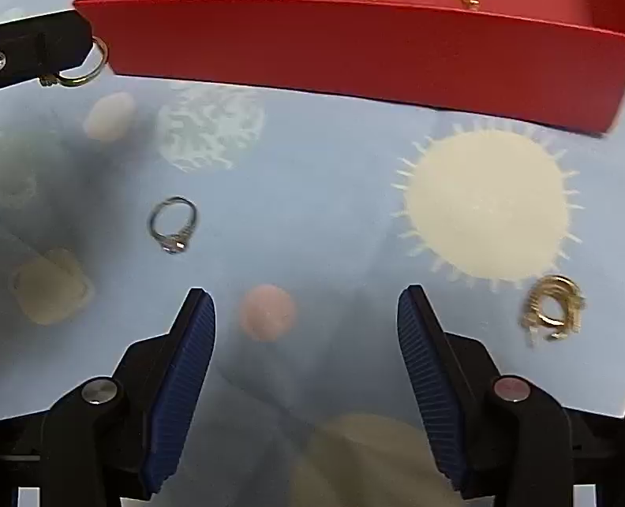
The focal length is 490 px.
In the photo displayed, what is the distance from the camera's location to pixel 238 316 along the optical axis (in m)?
0.16

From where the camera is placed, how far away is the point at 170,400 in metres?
0.08

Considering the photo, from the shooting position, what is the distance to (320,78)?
186 millimetres

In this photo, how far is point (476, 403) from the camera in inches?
3.10

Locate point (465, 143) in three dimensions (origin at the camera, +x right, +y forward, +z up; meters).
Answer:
(0.058, 0.174, 0.040)

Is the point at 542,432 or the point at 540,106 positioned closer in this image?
the point at 542,432

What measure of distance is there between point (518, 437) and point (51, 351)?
16.2cm

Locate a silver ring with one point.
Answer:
(174,225)

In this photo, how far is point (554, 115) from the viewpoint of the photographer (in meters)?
0.16

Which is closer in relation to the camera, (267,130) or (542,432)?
(542,432)

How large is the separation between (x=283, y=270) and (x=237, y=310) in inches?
0.81

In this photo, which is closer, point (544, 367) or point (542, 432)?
point (542, 432)

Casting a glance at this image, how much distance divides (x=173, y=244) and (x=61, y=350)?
0.200 feet

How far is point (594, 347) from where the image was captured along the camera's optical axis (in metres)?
0.14

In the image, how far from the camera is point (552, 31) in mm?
129

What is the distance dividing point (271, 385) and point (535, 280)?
0.09m

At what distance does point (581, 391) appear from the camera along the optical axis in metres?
0.13

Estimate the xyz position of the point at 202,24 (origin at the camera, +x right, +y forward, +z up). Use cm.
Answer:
(-4.4, 17.5, 9.1)
